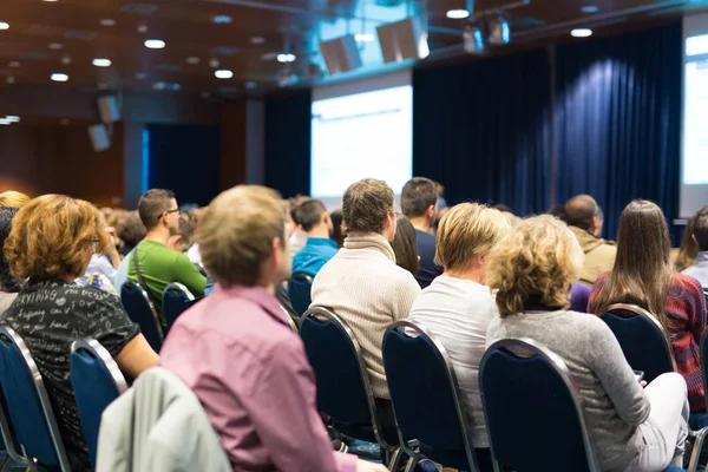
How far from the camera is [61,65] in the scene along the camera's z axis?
1272cm

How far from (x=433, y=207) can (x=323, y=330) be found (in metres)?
2.08

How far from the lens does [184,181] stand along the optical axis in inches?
706

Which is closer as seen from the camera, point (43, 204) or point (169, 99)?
point (43, 204)

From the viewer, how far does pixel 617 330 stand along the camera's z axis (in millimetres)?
3217

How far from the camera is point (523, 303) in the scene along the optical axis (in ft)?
7.62

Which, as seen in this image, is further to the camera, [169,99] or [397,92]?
[169,99]

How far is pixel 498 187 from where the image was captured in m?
11.8

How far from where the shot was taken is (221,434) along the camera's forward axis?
1.54 meters

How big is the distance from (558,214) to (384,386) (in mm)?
4414

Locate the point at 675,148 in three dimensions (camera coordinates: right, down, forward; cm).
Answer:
(373, -102, 953)

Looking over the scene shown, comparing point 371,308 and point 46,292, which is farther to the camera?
point 371,308

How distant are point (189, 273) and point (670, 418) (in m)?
2.87

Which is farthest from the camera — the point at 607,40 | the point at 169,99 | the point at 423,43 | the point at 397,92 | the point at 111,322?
the point at 169,99

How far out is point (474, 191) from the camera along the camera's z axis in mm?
12156

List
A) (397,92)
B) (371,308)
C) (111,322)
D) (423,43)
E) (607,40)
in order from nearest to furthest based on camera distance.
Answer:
(111,322) → (371,308) → (423,43) → (607,40) → (397,92)

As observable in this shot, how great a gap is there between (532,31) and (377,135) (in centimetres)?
364

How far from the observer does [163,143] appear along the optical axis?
17438mm

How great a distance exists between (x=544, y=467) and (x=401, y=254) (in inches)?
72.1

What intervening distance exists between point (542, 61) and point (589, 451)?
9.61 m

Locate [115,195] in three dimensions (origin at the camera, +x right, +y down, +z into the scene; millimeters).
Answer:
(-5030, -857, 17312)

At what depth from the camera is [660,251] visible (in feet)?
11.0

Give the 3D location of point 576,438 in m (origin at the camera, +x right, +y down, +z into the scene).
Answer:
(0.59, 0.54, 2.18)
